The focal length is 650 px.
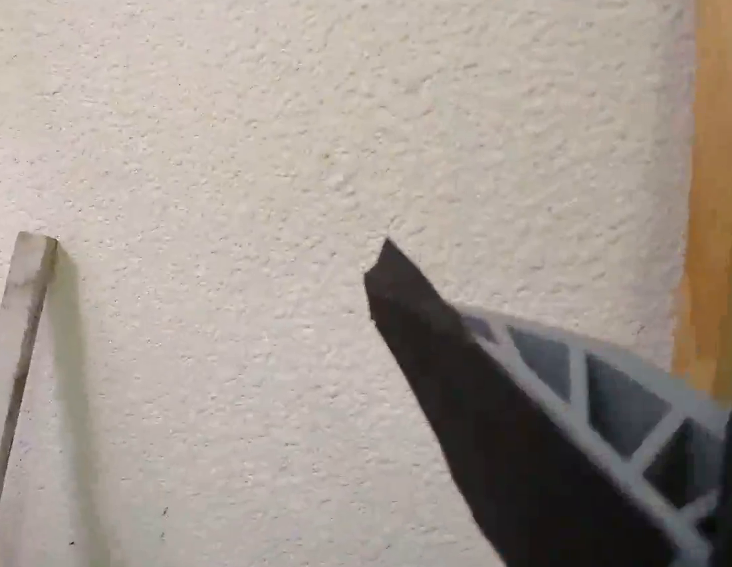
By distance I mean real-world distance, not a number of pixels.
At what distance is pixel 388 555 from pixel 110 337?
17.2 cm

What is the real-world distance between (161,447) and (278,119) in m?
0.186

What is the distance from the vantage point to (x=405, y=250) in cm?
27.8

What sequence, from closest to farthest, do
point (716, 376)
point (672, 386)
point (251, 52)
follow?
point (672, 386) → point (716, 376) → point (251, 52)

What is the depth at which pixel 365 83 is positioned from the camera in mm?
265

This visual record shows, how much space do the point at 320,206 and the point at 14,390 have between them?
0.192m

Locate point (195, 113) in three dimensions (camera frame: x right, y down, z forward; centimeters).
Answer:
(-7.6, -7.8, 29.4)

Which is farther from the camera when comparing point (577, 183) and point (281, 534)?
point (281, 534)

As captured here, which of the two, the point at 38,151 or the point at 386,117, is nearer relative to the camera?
the point at 386,117

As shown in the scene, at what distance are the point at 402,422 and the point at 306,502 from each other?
0.066 m

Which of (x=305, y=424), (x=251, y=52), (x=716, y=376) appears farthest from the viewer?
(x=305, y=424)

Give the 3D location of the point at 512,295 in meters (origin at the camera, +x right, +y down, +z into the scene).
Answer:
(0.056, 0.005, 0.269)

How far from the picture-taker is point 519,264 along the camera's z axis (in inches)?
10.46

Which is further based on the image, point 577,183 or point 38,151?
point 38,151

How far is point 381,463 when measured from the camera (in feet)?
1.004

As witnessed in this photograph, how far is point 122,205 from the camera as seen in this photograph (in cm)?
32.0

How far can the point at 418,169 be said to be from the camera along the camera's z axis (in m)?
0.268

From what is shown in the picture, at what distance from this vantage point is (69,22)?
304mm

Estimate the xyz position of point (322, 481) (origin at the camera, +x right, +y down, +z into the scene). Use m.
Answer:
(-0.018, 0.091, 0.318)

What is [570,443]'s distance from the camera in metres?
0.078

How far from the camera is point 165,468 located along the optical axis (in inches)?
13.75

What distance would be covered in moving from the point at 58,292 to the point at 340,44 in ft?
0.703

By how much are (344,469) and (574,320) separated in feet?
0.392
